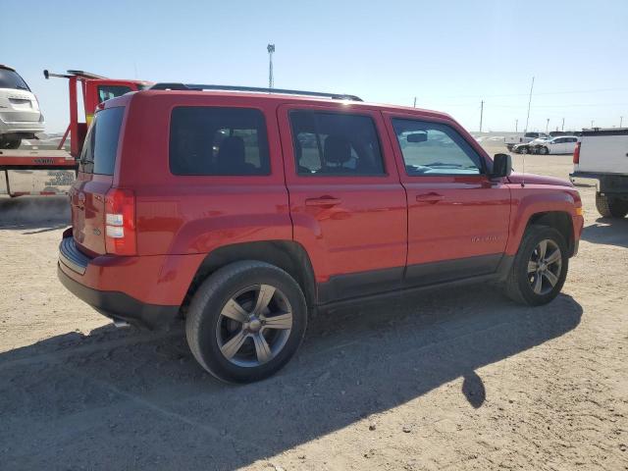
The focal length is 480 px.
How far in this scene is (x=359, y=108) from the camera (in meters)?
3.74

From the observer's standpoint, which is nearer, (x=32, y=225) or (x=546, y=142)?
(x=32, y=225)

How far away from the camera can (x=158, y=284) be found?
290 centimetres

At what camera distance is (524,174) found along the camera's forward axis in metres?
4.68

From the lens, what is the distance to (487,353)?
3.77 metres

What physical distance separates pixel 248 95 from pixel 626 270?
213 inches

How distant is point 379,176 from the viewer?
3734 millimetres

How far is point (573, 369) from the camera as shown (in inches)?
138

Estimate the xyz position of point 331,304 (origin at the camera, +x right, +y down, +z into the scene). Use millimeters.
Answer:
(129, 519, 3639)

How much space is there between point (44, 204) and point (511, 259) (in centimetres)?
987

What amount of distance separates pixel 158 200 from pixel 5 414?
5.14ft

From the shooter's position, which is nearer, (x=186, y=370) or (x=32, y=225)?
(x=186, y=370)

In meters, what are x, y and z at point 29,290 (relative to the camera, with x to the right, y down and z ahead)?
(-3.00, 0.59, 5.12)

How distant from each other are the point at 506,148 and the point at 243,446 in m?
52.3

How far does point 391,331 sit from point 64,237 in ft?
9.10

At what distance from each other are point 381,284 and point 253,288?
1107mm

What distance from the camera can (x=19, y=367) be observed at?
11.3ft

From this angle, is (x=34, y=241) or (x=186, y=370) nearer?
(x=186, y=370)

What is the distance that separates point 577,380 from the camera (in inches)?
132

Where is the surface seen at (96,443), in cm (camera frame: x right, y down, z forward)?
(-118, 112, 262)

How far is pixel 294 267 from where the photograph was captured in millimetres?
3537

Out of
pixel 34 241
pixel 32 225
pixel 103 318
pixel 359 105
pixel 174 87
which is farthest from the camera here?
pixel 32 225

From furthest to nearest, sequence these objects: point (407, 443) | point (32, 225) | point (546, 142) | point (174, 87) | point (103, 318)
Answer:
point (546, 142) → point (32, 225) → point (103, 318) → point (174, 87) → point (407, 443)
